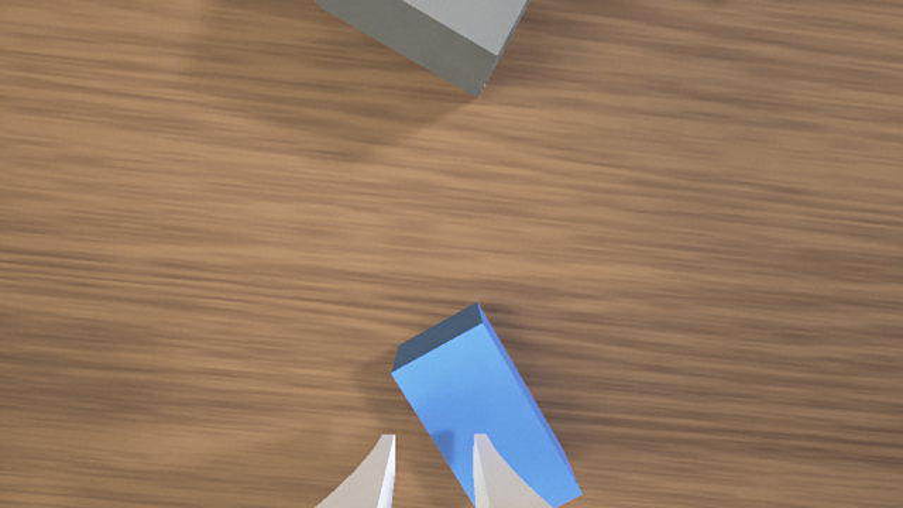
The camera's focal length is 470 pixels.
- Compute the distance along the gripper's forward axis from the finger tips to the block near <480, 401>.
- approximately 1.0 centimetres
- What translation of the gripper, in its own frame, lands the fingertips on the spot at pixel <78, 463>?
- 11.5 centimetres to the left, 2.3 centimetres down, 3.2 centimetres forward
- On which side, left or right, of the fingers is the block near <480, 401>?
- right
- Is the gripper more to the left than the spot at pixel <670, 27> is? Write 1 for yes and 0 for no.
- 1
